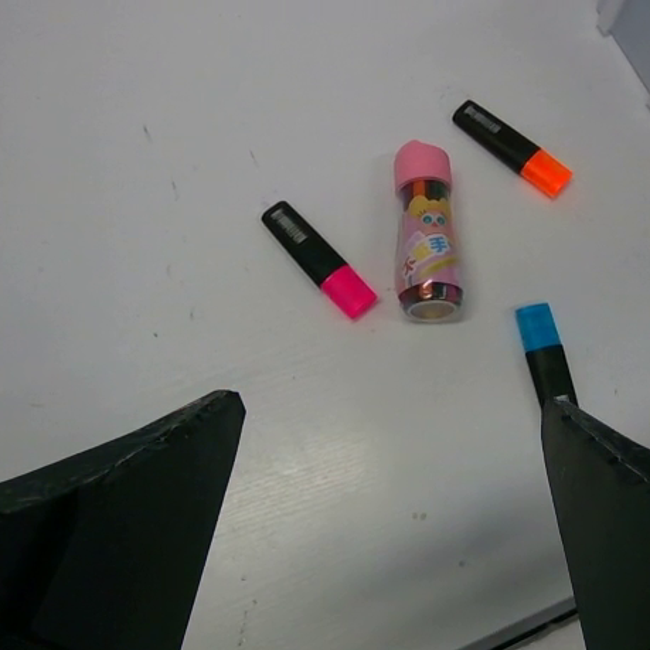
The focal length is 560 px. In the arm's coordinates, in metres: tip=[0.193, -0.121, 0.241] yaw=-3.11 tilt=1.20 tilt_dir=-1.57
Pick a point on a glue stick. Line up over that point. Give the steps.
Glue stick: pixel (425, 234)
Spot straight below the gripper: (376, 477)
Error right in the picture ≈ 0.028 m
Error up in the picture ≈ 0.156 m
Picture right, in the arm's axes = (cos(yaw), sin(yaw)) = (cos(-3.11), sin(-3.11)) = (-1.000, -0.032)
Picture up, in the arm's axes = (-sin(yaw), cos(yaw)) = (0.032, -1.000)
Move = error right × picture right + error up × picture up = 0.028 × (-1.000, -0.032) + 0.156 × (0.032, -1.000) = (-0.023, -0.157) m
New position = tip + move = (0.193, -0.121) + (-0.023, -0.157) = (0.170, -0.278) m
Distance to move = √((-0.023)² + (-0.157)²) = 0.159 m
Lined up to begin with (within 0.02 m)? 0.159 ≥ 0.02, so no
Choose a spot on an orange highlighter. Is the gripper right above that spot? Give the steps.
Orange highlighter: pixel (511, 146)
Spot straight below the gripper: (376, 477)
Error right in the picture ≈ 0.099 m
Error up in the picture ≈ 0.250 m
Picture right, in the arm's axes = (cos(yaw), sin(yaw)) = (cos(-3.11), sin(-3.11)) = (-1.000, -0.032)
Picture up, in the arm's axes = (-sin(yaw), cos(yaw)) = (0.032, -1.000)
Move = error right × picture right + error up × picture up = 0.099 × (-1.000, -0.032) + 0.250 × (0.032, -1.000) = (-0.091, -0.253) m
New position = tip + move = (0.193, -0.121) + (-0.091, -0.253) = (0.102, -0.374) m
Distance to move = √((-0.091)² + (-0.253)²) = 0.269 m
Lined up (within 0.02 m)? 0.269 ≥ 0.02, so no
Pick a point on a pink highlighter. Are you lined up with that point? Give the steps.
Pink highlighter: pixel (319, 259)
Spot straight below the gripper: (376, 477)
Error right in the picture ≈ -0.044 m
Error up in the picture ≈ 0.148 m
Picture right, in the arm's axes = (cos(yaw), sin(yaw)) = (cos(-3.11), sin(-3.11)) = (-1.000, -0.032)
Picture up, in the arm's axes = (-sin(yaw), cos(yaw)) = (0.032, -1.000)
Move = error right × picture right + error up × picture up = -0.044 × (-1.000, -0.032) + 0.148 × (0.032, -1.000) = (0.049, -0.147) m
New position = tip + move = (0.193, -0.121) + (0.049, -0.147) = (0.242, -0.268) m
Distance to move = √(0.049² + (-0.147)²) = 0.155 m
Lined up (within 0.02 m)? 0.155 ≥ 0.02, so no
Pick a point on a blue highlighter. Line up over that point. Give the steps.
Blue highlighter: pixel (543, 350)
Spot straight below the gripper: (376, 477)
Error right in the picture ≈ 0.113 m
Error up in the picture ≈ 0.085 m
Picture right, in the arm's axes = (cos(yaw), sin(yaw)) = (cos(-3.11), sin(-3.11)) = (-1.000, -0.032)
Picture up, in the arm's axes = (-sin(yaw), cos(yaw)) = (0.032, -1.000)
Move = error right × picture right + error up × picture up = 0.113 × (-1.000, -0.032) + 0.085 × (0.032, -1.000) = (-0.110, -0.089) m
New position = tip + move = (0.193, -0.121) + (-0.110, -0.089) = (0.083, -0.210) m
Distance to move = √((-0.110)² + (-0.089)²) = 0.141 m
Lined up to begin with (within 0.02 m)? 0.141 ≥ 0.02, so no
